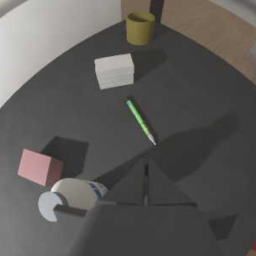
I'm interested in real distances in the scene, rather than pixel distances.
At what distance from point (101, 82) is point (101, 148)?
0.156 meters

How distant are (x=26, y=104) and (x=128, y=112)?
12.03 inches

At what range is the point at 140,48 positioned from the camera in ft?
1.416

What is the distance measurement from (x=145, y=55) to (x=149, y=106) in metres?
0.186

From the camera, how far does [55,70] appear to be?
1.350 feet

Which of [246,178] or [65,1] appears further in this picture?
[65,1]

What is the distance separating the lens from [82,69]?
404 millimetres

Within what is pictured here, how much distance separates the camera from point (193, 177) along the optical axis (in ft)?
0.915

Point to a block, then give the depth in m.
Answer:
(40, 168), 0.244 m

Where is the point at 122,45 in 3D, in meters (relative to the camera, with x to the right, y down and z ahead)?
(-0.027, -0.273, 0.441)

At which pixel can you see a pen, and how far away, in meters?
(139, 120), 0.324 meters

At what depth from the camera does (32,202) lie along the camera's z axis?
0.879 feet

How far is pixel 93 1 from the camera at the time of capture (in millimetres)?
465

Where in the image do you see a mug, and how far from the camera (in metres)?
[139,29], 0.380 metres

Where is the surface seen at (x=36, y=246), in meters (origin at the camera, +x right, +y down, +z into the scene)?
(-0.225, 0.273, 0.225)

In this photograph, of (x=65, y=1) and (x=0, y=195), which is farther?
(x=65, y=1)

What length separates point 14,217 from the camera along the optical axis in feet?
0.820

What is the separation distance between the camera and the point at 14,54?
0.401 metres

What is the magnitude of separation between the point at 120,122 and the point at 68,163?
14.9 cm

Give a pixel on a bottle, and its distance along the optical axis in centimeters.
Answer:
(72, 194), 14.8 centimeters
